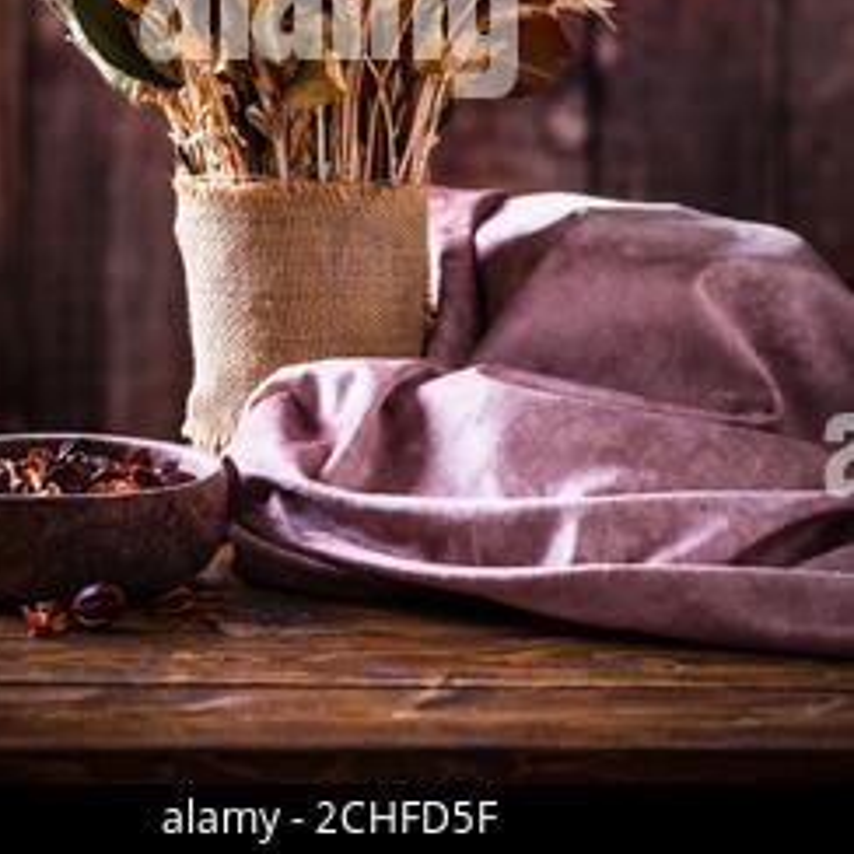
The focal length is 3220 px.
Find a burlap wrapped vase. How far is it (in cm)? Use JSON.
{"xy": [295, 281], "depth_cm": 126.1}
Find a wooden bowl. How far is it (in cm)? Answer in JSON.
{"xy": [54, 526], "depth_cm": 109.7}
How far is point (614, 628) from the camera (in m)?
1.088
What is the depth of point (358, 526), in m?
1.145
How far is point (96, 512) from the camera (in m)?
1.097
